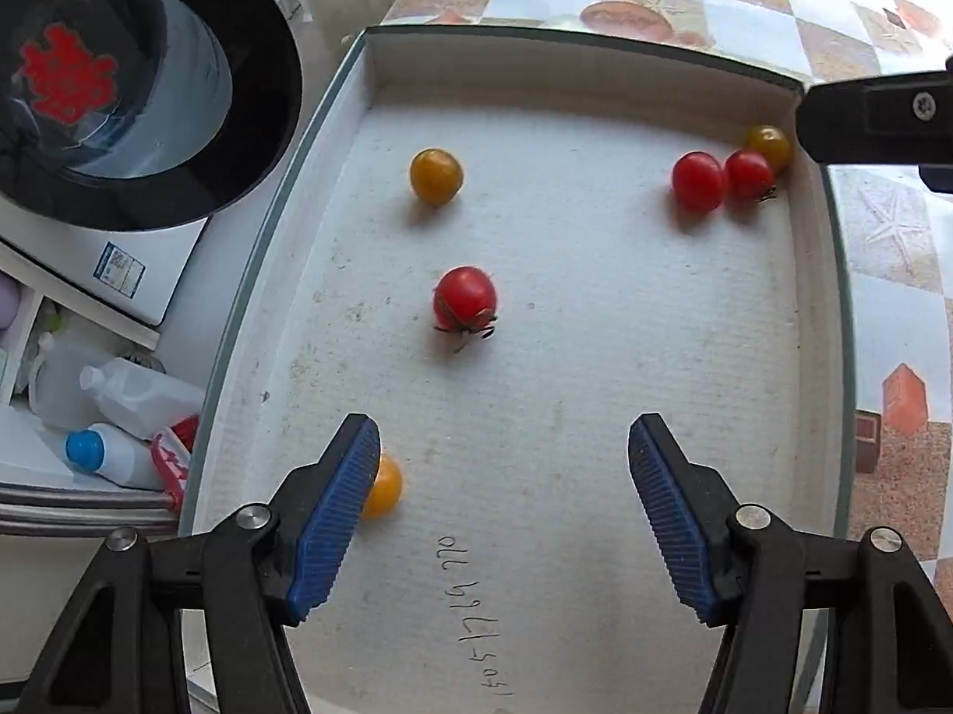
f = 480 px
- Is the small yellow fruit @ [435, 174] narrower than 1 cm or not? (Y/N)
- N
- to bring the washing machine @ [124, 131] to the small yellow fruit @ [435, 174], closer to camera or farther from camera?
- closer
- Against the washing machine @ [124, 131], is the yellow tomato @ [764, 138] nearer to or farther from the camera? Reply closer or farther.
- closer
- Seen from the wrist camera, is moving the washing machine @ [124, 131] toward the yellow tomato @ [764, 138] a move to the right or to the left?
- right
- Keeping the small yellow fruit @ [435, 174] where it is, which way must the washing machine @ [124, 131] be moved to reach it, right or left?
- right
